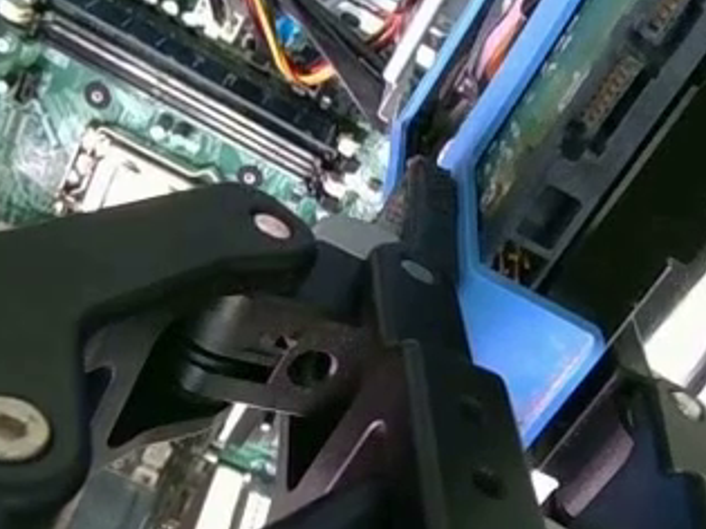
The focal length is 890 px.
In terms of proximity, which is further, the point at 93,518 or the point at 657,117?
the point at 93,518

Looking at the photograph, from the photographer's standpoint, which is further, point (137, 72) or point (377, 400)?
point (137, 72)

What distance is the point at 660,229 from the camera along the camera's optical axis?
0.134m

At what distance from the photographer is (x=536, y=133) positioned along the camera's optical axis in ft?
0.455

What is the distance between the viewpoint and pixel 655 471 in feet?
0.360

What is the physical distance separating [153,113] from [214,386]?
12.68 inches

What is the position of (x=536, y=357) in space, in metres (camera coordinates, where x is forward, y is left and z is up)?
(0.133, -0.028, -0.014)

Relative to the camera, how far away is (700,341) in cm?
45.3

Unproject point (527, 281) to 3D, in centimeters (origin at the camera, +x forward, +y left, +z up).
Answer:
(14.2, -2.8, -0.3)

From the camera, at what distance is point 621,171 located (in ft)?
0.438

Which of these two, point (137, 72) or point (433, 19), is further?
point (137, 72)

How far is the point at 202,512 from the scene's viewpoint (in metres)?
0.469

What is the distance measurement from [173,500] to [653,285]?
374mm

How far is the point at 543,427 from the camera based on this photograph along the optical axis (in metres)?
0.137

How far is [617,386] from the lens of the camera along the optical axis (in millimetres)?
131

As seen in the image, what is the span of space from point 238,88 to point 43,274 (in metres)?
0.304

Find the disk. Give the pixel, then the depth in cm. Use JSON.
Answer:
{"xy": [617, 32], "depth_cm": 12.7}
